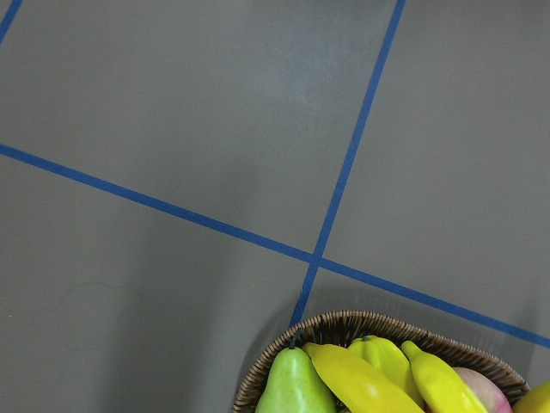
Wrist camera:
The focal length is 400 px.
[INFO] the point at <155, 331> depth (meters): 0.40
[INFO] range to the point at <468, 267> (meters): 0.43
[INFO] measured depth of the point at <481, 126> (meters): 0.45
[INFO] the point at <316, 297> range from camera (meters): 0.41
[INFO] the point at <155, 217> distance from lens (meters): 0.41
